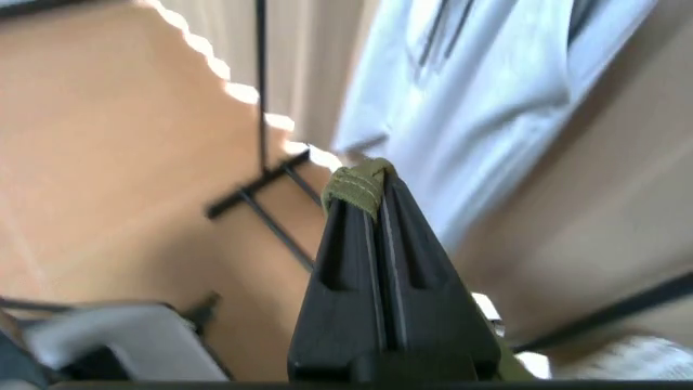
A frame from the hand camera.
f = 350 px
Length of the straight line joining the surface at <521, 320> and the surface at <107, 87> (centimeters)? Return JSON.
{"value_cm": 149.2}
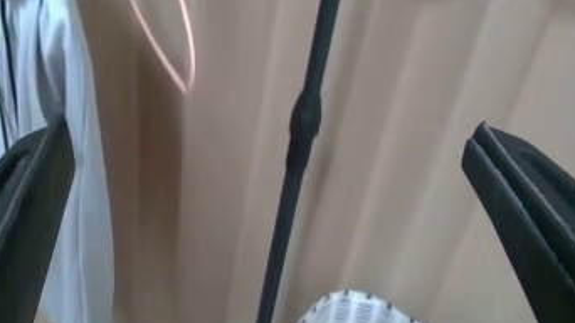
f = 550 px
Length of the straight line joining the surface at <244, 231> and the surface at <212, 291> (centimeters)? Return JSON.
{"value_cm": 17.5}
